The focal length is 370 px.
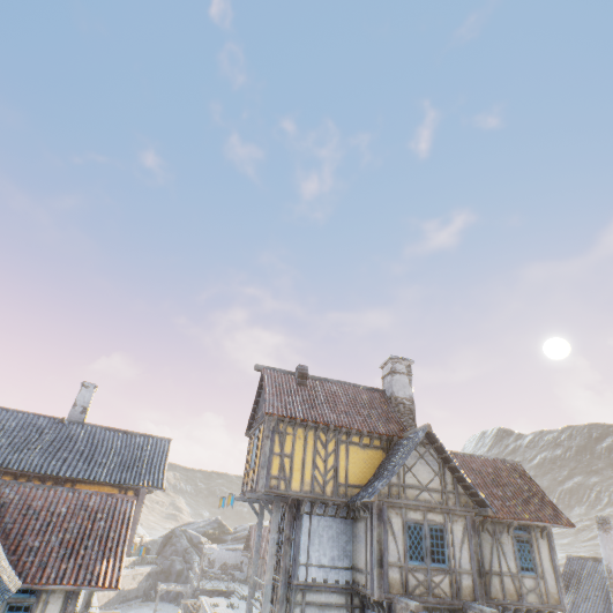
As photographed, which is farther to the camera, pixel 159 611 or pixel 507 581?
pixel 159 611

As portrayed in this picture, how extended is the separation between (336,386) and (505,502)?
29.6ft

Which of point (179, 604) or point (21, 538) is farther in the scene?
point (179, 604)

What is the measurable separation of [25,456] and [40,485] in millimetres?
3959

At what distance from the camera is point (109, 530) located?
13789 mm

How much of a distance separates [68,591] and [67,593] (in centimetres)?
7

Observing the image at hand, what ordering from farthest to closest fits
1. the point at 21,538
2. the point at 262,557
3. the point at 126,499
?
the point at 262,557
the point at 126,499
the point at 21,538

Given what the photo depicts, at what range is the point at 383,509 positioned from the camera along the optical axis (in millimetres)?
13322

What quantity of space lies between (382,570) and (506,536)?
6.38 m

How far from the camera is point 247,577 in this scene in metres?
40.1

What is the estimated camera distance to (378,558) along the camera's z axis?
12.5 m

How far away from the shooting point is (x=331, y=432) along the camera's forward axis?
16049mm

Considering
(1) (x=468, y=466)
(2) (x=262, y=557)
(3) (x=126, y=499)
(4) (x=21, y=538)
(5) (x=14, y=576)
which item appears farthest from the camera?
(2) (x=262, y=557)

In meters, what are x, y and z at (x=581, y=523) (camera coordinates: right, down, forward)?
(59.13, 47.85, 78.19)

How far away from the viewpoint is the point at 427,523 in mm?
13443

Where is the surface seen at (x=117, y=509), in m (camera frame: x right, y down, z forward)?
(-8.00, 8.76, 14.69)

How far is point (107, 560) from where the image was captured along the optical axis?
1278 centimetres

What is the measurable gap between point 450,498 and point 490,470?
16.5 ft

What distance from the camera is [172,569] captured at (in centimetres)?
4471

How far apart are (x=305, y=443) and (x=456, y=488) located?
247 inches

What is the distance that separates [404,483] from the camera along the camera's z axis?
46.1ft

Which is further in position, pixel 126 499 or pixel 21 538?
pixel 126 499

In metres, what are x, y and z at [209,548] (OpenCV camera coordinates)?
(-11.64, 29.59, 41.72)
